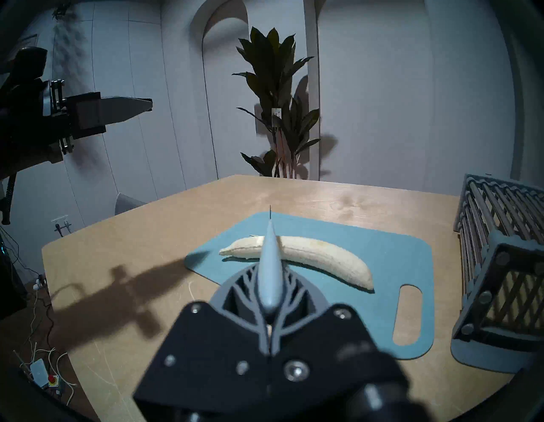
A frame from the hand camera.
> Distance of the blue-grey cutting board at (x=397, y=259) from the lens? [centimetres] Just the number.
23.0
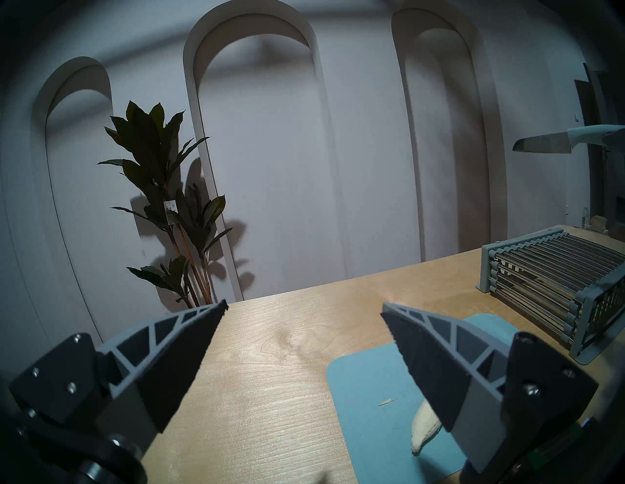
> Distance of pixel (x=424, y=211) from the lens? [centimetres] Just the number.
176.3
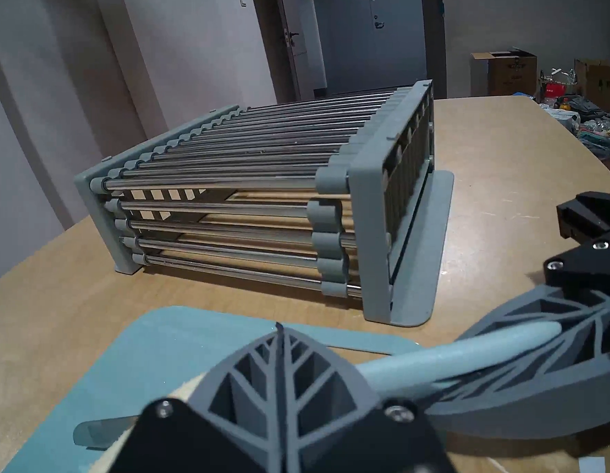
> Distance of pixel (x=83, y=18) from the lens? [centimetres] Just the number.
144.3
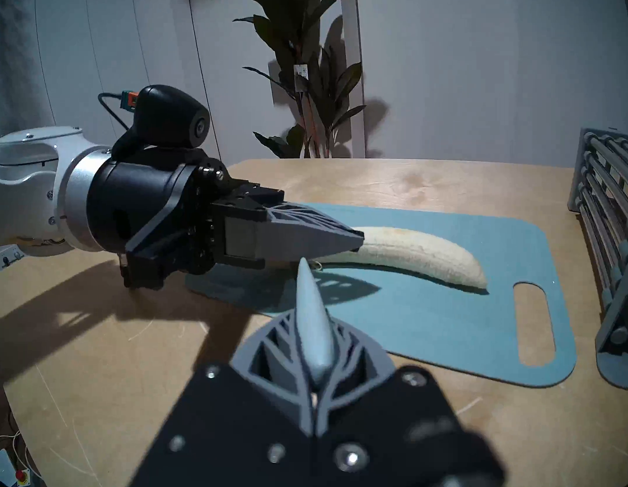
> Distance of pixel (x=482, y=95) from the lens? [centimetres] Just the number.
125.3
